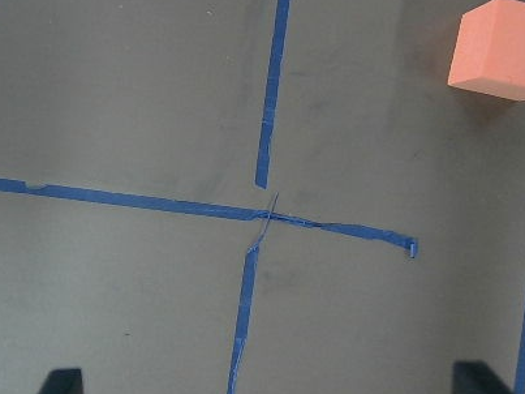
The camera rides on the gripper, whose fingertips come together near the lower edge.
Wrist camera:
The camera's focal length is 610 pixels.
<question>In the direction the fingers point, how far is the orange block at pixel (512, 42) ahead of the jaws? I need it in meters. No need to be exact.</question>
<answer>0.29 meters.</answer>
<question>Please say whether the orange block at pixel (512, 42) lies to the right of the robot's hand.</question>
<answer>Yep.</answer>
